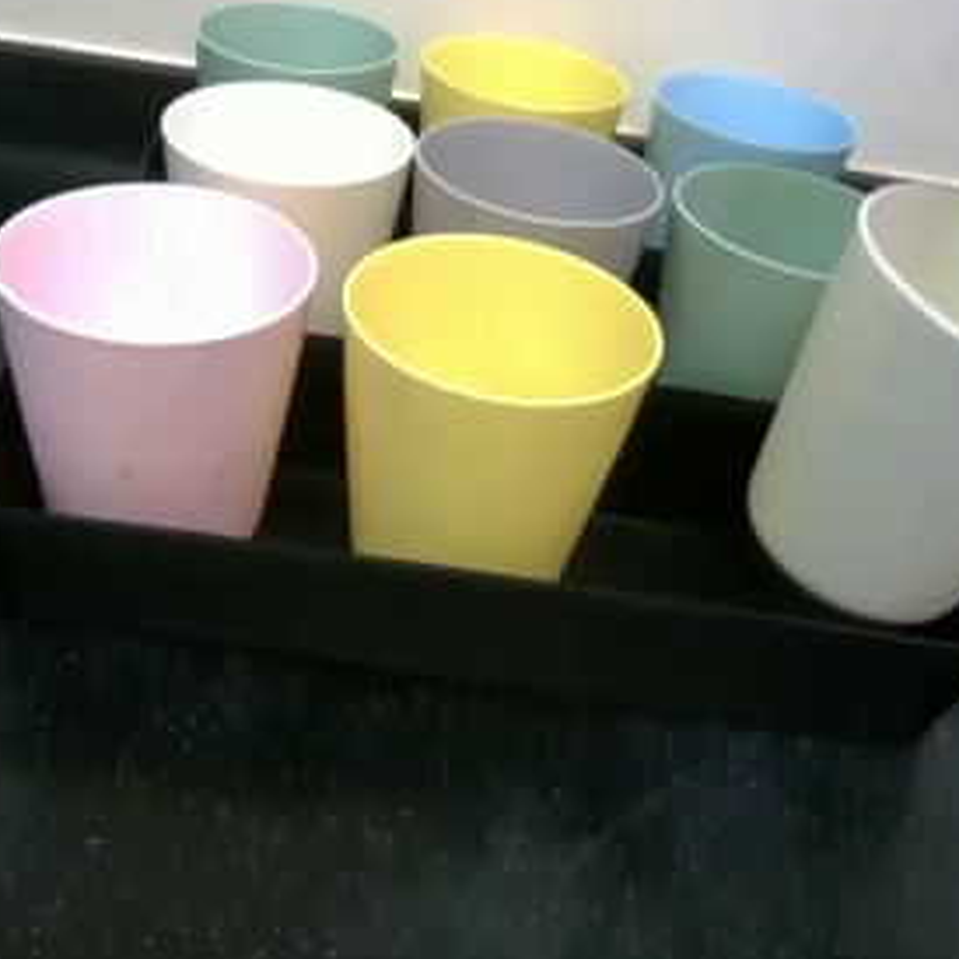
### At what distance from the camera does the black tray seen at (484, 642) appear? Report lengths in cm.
27.4

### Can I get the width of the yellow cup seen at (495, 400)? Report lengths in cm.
6.6

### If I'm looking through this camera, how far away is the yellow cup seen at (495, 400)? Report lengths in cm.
24.2

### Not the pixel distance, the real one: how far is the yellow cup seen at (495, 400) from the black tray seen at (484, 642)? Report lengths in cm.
6.7

